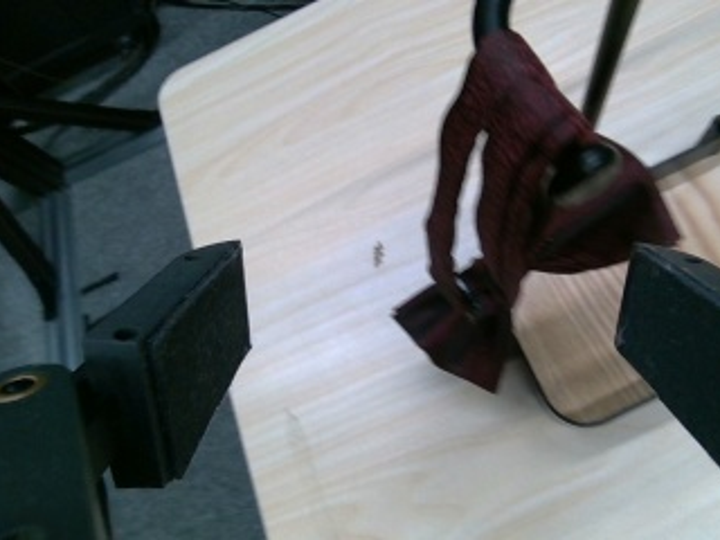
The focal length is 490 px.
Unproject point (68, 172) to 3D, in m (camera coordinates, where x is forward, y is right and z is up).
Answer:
(1.260, -0.719, 0.243)

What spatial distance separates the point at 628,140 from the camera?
0.885ft

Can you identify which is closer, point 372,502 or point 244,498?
point 372,502

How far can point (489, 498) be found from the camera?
0.750 ft

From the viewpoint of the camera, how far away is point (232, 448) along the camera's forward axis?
35.61 inches

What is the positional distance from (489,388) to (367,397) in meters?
0.071

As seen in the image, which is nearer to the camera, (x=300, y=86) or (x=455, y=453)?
(x=455, y=453)

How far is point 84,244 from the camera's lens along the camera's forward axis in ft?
3.855

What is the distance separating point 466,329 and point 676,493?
0.397 ft

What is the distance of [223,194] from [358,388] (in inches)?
6.43

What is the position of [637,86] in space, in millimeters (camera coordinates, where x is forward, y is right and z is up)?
(279, 167, 111)

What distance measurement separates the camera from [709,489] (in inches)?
8.05

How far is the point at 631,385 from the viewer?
222 millimetres

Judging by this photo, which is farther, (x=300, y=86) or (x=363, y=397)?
(x=300, y=86)

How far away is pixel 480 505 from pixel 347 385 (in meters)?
0.090

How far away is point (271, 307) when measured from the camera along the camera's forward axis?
297 millimetres

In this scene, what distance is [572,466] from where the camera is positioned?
0.223 m

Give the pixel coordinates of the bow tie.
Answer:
[532,208]
